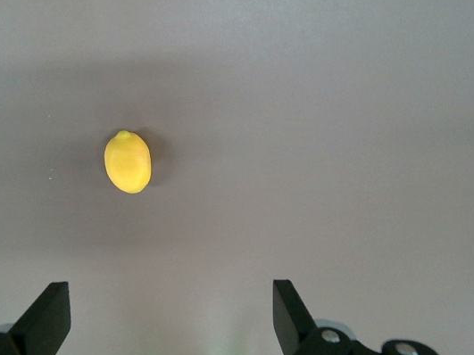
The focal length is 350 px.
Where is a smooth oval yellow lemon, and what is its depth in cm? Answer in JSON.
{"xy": [127, 154], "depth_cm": 46.6}
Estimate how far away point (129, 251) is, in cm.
57.4
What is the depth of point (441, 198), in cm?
53.2
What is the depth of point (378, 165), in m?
0.515
